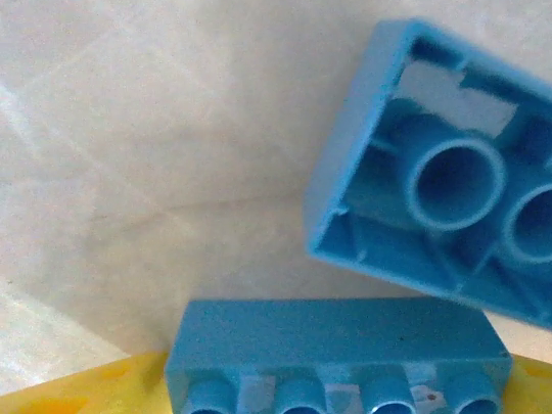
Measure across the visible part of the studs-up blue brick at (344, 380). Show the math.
Actual size ~ 6.4 cm
Edge pixels: (168, 380), (507, 380)
Size in pixels = 507 - 168 = 339 px
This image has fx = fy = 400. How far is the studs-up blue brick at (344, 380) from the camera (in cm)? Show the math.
Distance = focal length * actual size / size in pixels = 400 * 6.4 / 339 = 7.6 cm
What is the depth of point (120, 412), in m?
0.069
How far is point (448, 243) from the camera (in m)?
0.072
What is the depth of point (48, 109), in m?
0.066
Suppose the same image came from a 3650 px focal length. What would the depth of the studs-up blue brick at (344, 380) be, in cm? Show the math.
Distance = focal length * actual size / size in pixels = 3650 * 6.4 / 339 = 68.9 cm
